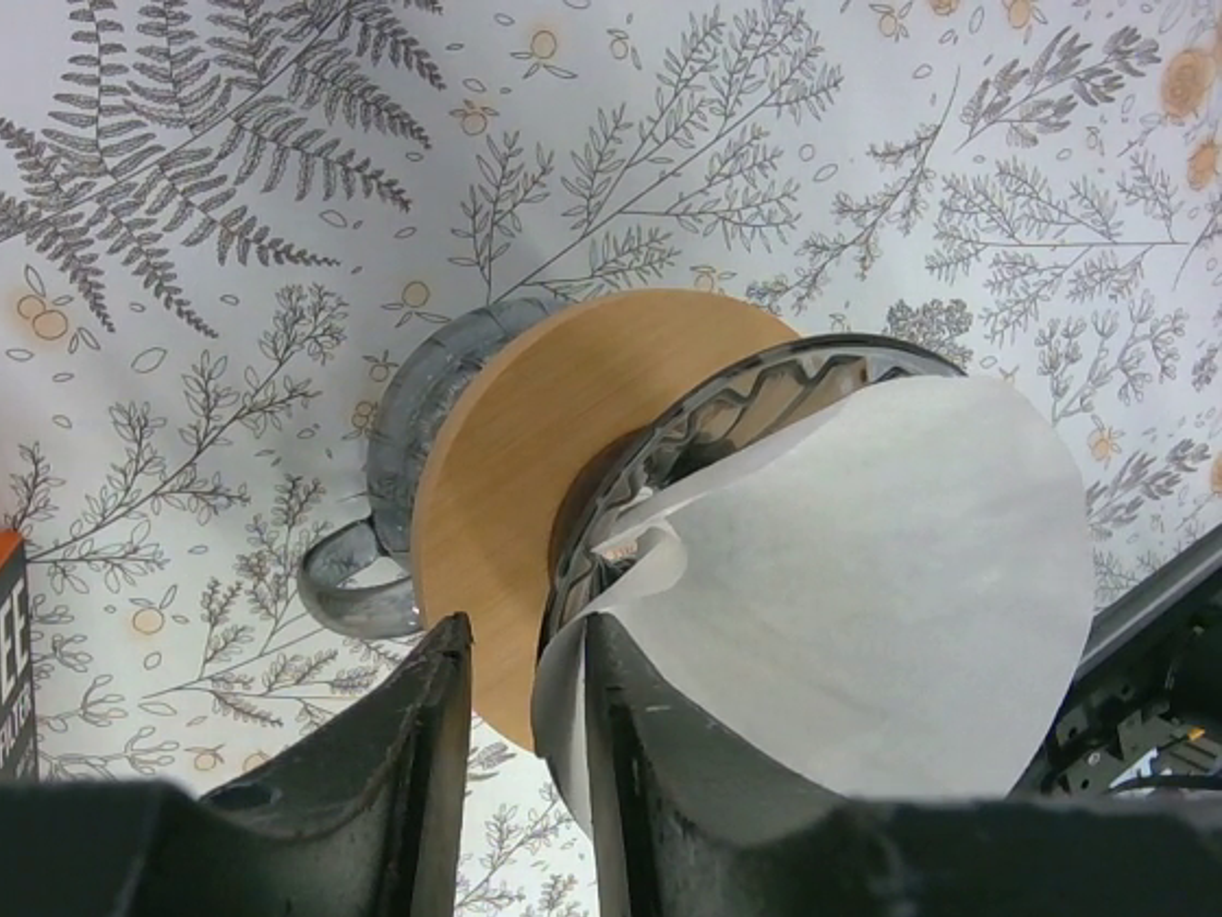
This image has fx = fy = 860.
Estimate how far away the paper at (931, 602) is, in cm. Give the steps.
Real size ~ 7.9 cm
Endpoints: (730, 456), (1062, 698)
Size in pixels = sqrt((1062 - 730)**2 + (698 - 456)**2) = 411 px
Distance = focal length * real size / size in pixels = 860 * 7.9 / 411 = 16.5 cm
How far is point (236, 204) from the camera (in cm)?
25.0
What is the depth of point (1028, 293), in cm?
37.0
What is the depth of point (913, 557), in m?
0.16
